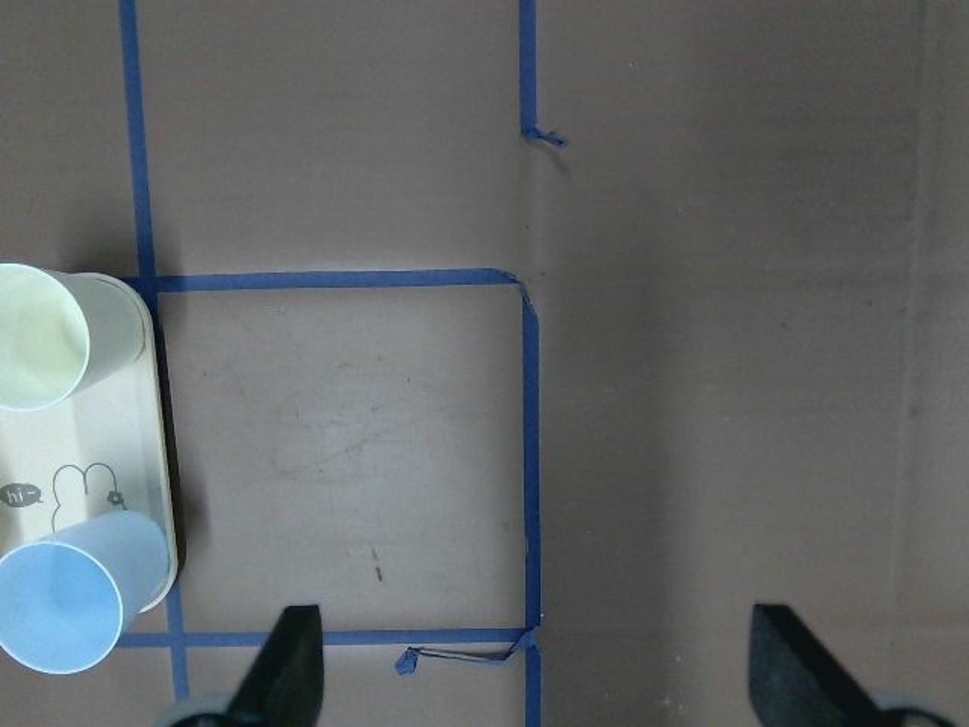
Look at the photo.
Q: Please report the left/right offset of the cup located at x=76, y=586 from the gripper.
A: left: 28 cm
B: right: 28 cm
A: A
Q: Going 20 cm along the direction the fingers point: short of the cup located at x=76, y=586 still?
A: Yes
B: No
A: A
